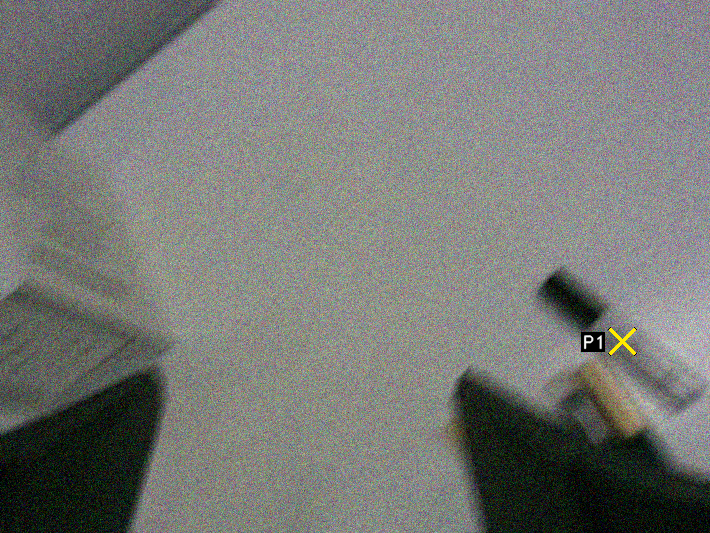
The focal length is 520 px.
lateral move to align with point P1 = 15.5cm right
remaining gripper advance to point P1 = 7.5cm
